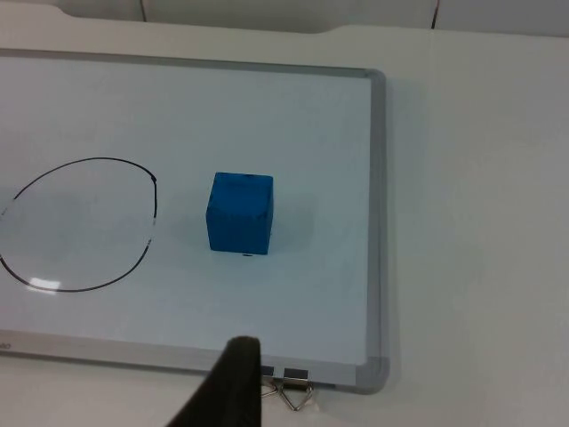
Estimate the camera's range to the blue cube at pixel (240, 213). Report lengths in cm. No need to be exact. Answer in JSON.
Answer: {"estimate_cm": 43}
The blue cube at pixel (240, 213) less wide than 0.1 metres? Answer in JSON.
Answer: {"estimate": true}
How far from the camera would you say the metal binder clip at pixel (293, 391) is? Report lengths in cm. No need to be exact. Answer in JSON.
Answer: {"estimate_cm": 39}
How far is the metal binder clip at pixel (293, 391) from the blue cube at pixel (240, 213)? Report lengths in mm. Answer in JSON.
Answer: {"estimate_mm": 140}
